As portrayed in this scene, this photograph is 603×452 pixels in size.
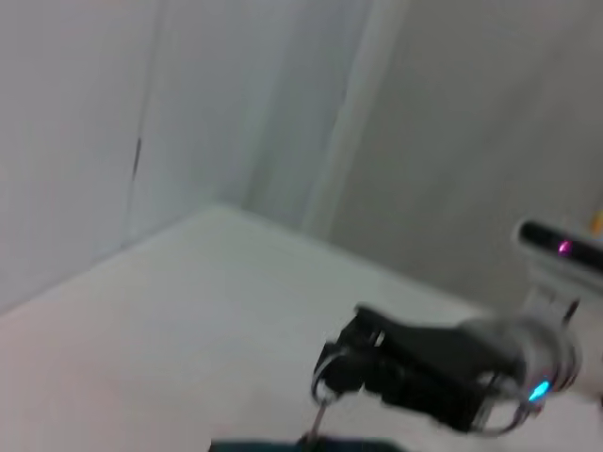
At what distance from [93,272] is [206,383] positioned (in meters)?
0.19

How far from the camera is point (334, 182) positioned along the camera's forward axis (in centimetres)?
139.5

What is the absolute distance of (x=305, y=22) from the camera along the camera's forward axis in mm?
834

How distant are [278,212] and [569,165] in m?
0.76

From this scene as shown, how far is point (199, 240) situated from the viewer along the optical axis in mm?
777

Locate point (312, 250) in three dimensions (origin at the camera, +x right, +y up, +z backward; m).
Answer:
(0.025, -0.032, -0.852)

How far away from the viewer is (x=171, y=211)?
28.84 inches

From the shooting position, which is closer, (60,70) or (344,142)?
(60,70)

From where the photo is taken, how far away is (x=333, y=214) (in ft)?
4.96

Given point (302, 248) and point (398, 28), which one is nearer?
point (302, 248)

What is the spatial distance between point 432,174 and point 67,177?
112.1 cm

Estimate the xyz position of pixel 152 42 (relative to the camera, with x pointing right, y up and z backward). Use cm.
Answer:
(-13.4, 17.4, -54.0)

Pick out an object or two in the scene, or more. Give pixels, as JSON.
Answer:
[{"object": "ring", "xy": [325, 384]}]

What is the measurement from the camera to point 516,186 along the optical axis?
144.1cm

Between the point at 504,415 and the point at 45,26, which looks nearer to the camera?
the point at 45,26

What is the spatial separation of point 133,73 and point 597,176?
1220mm

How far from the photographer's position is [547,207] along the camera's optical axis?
4.690ft

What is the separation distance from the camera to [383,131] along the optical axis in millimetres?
1482
